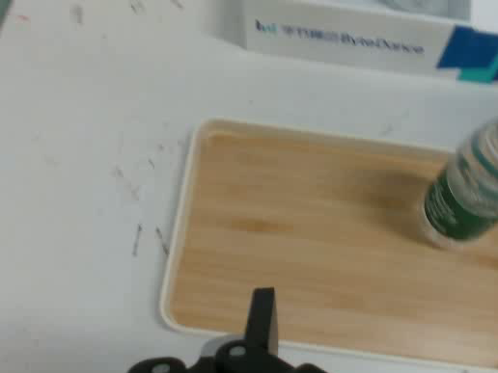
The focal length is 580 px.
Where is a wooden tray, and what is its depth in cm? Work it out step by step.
Pixel: (303, 214)
Edges: (339, 350), (366, 141)
Apparent size = √((366 - 339)² + (350 - 141)²) = 211 px
Real size ≈ 18.7 cm
Distance from the camera = focal length · real size / apparent size = 580 · 18.7 / 211 = 51.4 cm
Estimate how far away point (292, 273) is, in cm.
49.5
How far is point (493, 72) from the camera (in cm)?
54.1
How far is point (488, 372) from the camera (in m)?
0.48
